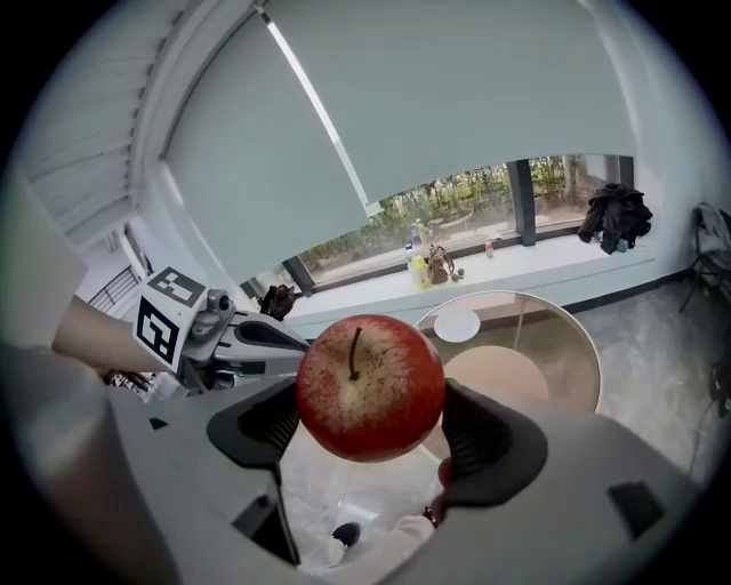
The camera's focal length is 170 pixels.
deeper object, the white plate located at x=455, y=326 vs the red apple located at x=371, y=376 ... The white plate.
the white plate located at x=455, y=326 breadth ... 16.5 centimeters.
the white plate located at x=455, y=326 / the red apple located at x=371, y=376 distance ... 63.4 centimeters.
